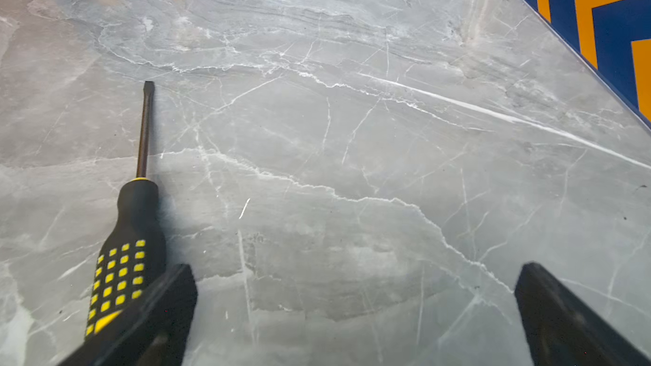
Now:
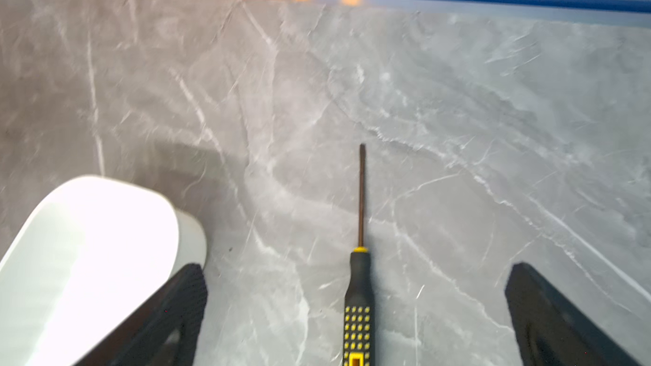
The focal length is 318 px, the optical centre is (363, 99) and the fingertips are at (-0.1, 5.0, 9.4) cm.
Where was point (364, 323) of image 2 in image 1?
[131, 264]
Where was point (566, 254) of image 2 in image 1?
[409, 106]
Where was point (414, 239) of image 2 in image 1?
[230, 153]
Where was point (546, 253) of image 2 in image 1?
[390, 111]
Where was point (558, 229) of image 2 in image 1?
[395, 89]
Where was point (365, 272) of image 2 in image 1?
[146, 206]
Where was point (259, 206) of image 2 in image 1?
out of view
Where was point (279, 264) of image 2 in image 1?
out of view
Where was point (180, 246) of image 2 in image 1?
out of view
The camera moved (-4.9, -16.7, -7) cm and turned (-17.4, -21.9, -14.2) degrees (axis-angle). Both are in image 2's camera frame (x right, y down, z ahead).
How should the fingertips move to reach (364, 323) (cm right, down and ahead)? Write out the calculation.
In image 1: (131, 264)
Lens distortion: small
With the camera's turn undone = (131, 264) rotated by (17.4, 21.9, 14.2) degrees = (277, 105)
Shift in y = 105 - 323 = -218 px
Pixels from centre = 105 - 99 = 6 px
Depth = (focal length * move down - pixels from centre * move ahead) / shift = (318 * (-16.7) - 6 * (-7)) / (-218) = (-5310.6 - (-42)) / (-218) = -5268.6 / (-218) = 24.2 cm
Right of the camera: about 0.1 cm
Down from the camera: about 16.0 cm
Offset = (right, down, depth) - fingertips = (0.1, 16.0, 24.2) - (-0.1, 5.0, 9.4) = (0.2, 11.0, 14.8) cm
Between the fingers? no
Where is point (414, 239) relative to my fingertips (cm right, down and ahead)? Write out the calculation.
In image 1: (230, 153)
Lens distortion: small
With the camera's turn undone = (230, 153) rotated by (17.4, 21.9, 14.2) degrees = (361, 38)
Shift in y = 38 - 239 = -201 px
Pixels from centre = 38 - 99 = -61 px
Depth = (focal length * move down - pixels from centre * move ahead) / shift = (318 * (-16.7) - (-61) * (-7)) / (-201) = (-5310.6 - 427) / (-201) = -5737.6 / (-201) = 28.5 cm
Right of the camera: about 4.6 cm
Down from the camera: about 11.8 cm
Offset = (right, down, depth) - fingertips = (4.6, 11.8, 28.5) - (-0.1, 5.0, 9.4) = (4.7, 6.8, 19.1) cm
Between the fingers? no
